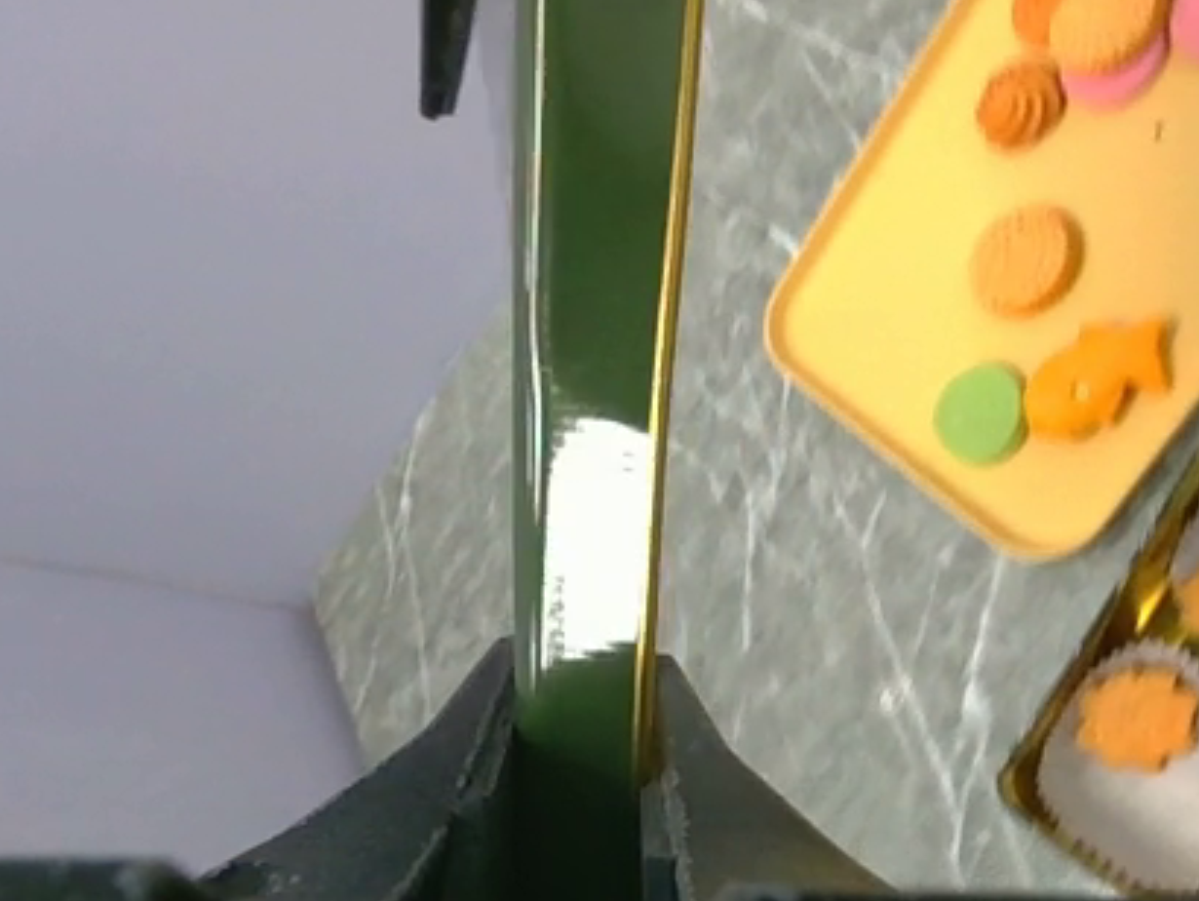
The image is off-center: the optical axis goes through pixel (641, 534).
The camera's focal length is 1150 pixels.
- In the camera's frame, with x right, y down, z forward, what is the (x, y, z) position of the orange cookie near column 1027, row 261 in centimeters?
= (16.7, -11.8, 49.4)
